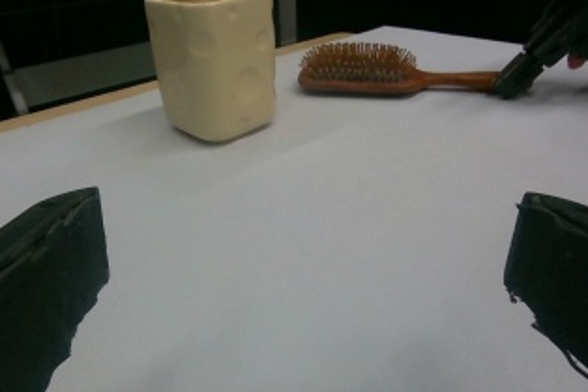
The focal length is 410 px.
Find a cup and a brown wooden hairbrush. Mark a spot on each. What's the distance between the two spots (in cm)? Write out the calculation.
Cup: at (210, 23), depth ≈ 28.6 cm
Brown wooden hairbrush: at (349, 68), depth ≈ 42.0 cm
Gap in the image plane ≈ 12.6 cm
Depth gap = 42.0 - 28.6 = 13.4 cm
Total distance = √(gap in the image plane² + depth gap²) = √(12.6² + 13.4²) = 18.4 cm
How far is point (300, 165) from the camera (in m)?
0.306
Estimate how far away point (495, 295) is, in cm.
19.2
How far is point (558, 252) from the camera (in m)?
0.076
